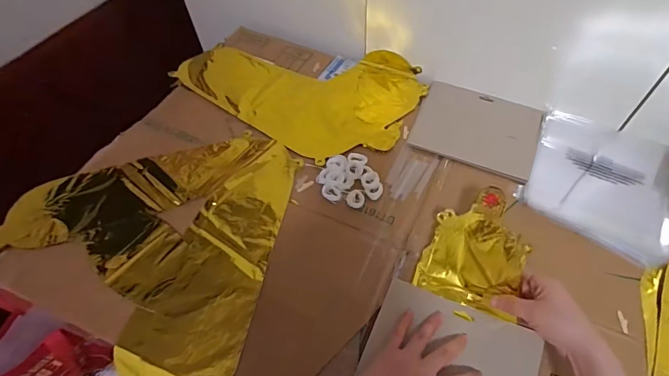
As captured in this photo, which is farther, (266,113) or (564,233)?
(266,113)

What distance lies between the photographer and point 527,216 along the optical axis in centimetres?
57.1

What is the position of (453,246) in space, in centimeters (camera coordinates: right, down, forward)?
(15.5, 7.6, 50.5)

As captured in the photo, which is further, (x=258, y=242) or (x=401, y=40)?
(x=401, y=40)

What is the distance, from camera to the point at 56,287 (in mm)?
977

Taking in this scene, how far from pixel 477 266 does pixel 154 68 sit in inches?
38.39

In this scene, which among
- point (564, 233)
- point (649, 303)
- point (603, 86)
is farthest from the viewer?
point (603, 86)

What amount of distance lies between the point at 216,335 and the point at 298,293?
0.104 m

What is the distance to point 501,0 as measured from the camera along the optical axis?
0.613 meters

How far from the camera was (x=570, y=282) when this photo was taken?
521 mm

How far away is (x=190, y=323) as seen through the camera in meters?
0.494

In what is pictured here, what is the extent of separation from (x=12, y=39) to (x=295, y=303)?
34.65 inches

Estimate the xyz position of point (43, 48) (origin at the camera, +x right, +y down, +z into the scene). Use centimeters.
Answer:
(-59.4, -28.7, 89.9)

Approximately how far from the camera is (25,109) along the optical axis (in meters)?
0.893

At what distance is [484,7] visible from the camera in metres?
0.630

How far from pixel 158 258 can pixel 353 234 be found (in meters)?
0.256

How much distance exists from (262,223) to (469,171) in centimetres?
31.4

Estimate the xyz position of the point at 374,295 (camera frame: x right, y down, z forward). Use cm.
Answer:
(5.2, 13.7, 50.5)

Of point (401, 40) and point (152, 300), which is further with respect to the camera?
point (401, 40)

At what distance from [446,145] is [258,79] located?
35.7cm

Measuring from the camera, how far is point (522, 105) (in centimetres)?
67.4

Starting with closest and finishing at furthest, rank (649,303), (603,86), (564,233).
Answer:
(649,303) < (564,233) < (603,86)

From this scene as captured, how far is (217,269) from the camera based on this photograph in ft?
1.750
